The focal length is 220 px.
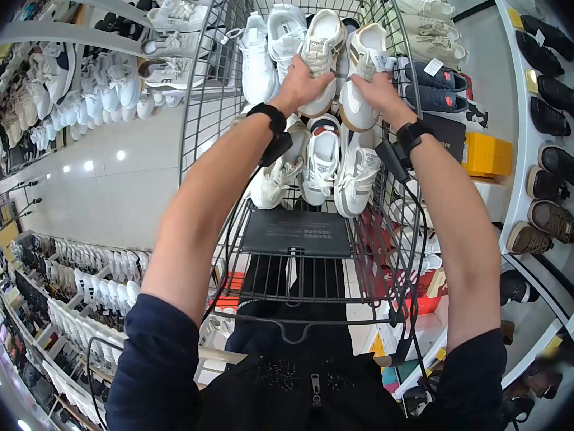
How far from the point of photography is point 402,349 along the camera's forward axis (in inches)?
14.39

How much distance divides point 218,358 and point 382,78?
0.62m

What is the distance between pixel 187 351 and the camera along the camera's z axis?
0.510 feet

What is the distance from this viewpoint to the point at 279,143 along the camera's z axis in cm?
34.8

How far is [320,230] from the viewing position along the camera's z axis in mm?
562

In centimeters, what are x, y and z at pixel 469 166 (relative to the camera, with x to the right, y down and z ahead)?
(72.6, -19.3, 64.0)

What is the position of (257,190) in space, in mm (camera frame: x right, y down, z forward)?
(-80, -67, 591)

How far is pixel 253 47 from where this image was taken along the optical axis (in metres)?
0.44

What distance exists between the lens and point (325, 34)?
33.6cm

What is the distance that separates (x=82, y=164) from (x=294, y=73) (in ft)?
6.63

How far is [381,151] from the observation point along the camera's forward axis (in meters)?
0.31

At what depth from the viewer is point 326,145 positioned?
0.53 meters

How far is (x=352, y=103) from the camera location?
1.279 ft

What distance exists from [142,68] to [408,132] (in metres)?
0.83

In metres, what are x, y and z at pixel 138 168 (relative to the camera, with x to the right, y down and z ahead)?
(-1.093, -0.349, 1.340)

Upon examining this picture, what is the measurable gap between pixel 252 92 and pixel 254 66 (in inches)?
2.93
